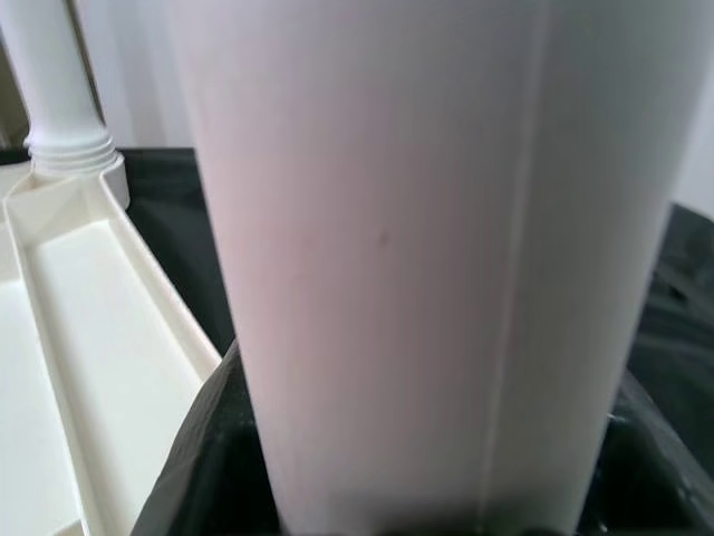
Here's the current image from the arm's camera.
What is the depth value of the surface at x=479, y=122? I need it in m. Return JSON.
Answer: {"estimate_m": 0.039}
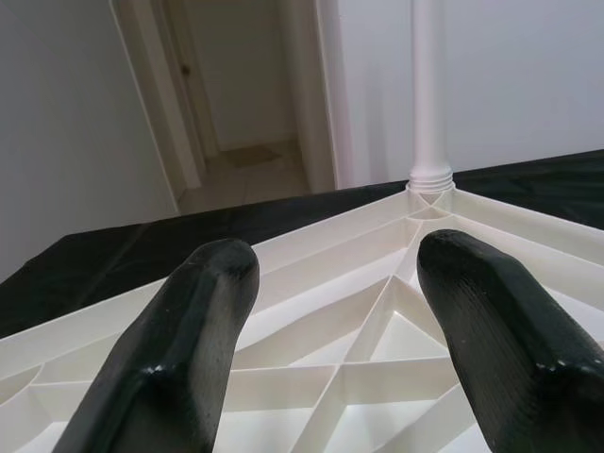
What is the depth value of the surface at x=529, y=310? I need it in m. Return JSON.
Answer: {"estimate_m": 0.062}
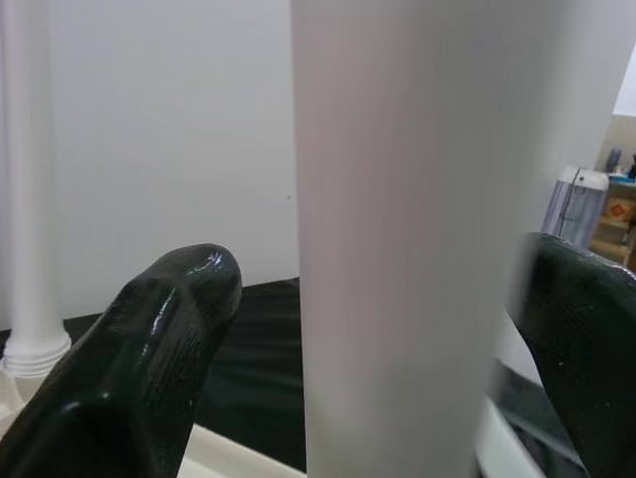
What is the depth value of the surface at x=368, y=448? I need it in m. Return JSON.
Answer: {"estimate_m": 0.081}
